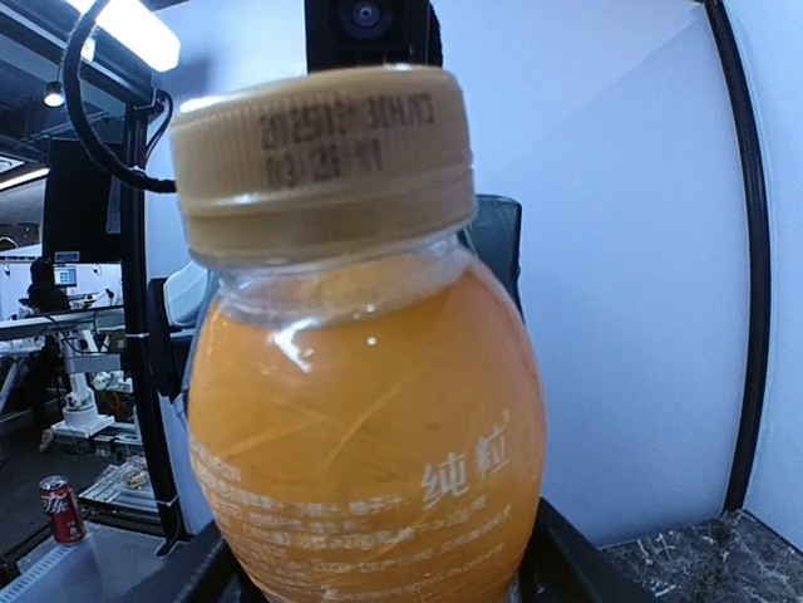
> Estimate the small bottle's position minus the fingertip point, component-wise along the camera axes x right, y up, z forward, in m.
(-0.003, 0.040, -0.041)
